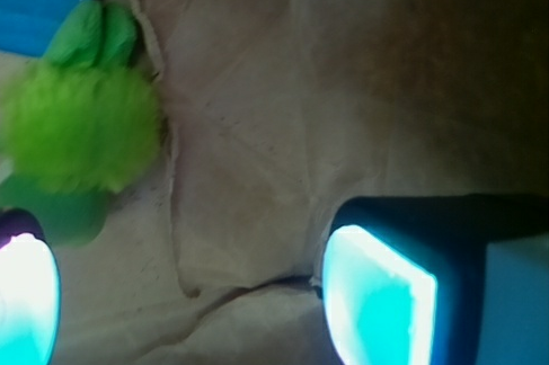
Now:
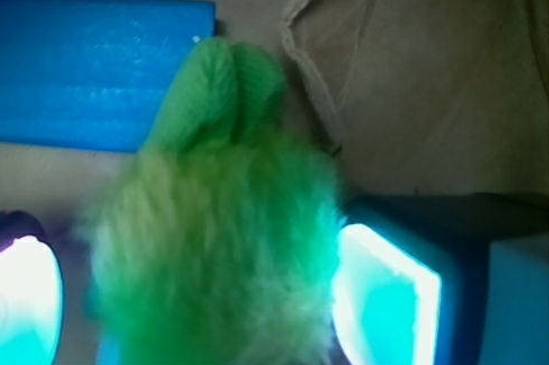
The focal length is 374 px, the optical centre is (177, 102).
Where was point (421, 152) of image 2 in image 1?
[209, 83]
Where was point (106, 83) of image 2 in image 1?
[17, 10]
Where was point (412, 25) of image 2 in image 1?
[220, 5]
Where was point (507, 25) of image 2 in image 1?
[281, 16]
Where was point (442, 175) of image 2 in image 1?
[219, 98]
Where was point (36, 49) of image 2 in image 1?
out of view
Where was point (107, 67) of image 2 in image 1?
out of view
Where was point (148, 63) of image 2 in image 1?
[46, 2]
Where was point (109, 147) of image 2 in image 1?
[15, 51]
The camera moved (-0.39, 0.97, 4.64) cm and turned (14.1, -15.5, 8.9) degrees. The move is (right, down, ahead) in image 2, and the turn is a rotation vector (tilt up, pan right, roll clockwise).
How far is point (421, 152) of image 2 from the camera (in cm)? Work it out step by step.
In image 1: (209, 83)
Lens distortion: too large to triangulate
Depth by eye ≈ 7.5 cm
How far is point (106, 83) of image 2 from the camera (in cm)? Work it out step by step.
In image 1: (17, 10)
Lens distortion: small
Without the rotation = (17, 10) rotated by (-14.1, 15.5, -8.9) degrees = (125, 123)
Disparity in y = 123 - 83 = 40 px
Pixels from centre = 123 - 102 = 21 px
Depth = (focal length * move down - pixels from centre * move ahead) / disparity = (374 * 0.97 - 21 * 4.64) / 40 = (362.78 - 97.44) / 40 = 265.34 / 40 = 6.6 cm
